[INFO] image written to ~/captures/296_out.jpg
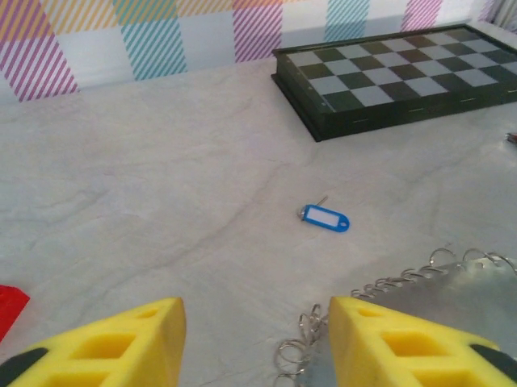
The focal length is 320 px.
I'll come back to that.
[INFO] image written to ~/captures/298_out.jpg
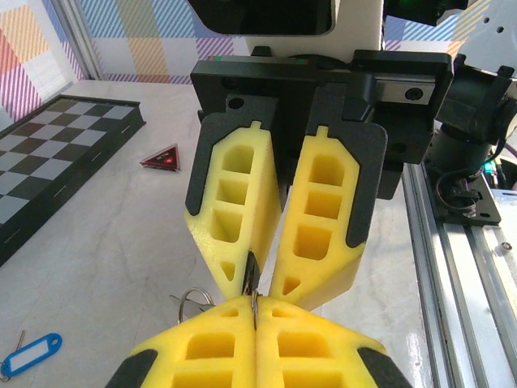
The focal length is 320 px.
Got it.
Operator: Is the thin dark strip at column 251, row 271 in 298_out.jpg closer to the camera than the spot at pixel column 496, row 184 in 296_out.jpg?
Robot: yes
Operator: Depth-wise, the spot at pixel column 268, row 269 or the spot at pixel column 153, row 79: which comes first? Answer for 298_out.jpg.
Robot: the spot at pixel column 268, row 269
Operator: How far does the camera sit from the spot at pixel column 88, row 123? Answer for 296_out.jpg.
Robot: 43.2 centimetres
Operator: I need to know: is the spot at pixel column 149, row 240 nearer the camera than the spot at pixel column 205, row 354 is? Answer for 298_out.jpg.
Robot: no
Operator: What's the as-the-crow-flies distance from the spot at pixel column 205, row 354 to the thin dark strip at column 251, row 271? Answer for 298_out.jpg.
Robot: 3.7 centimetres
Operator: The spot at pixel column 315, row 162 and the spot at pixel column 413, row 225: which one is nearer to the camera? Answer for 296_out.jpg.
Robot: the spot at pixel column 413, row 225
